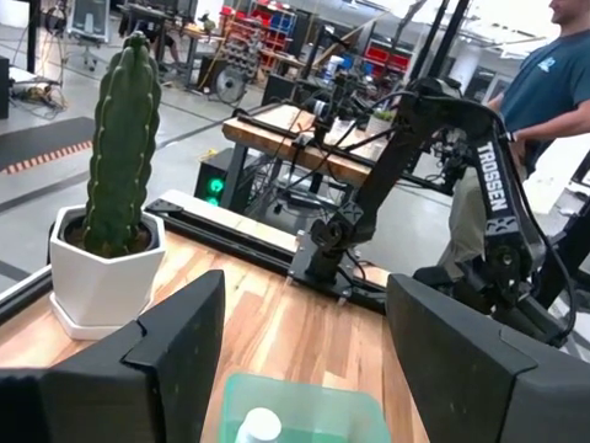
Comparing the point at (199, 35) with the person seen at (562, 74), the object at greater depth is the point at (199, 35).
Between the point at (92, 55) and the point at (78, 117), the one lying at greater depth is the point at (92, 55).
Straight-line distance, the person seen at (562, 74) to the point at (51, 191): 9.1 ft.
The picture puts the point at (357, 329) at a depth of 2.3 ft.
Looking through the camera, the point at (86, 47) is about 16.5 ft away.
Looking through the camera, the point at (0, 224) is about 6.6 ft away.
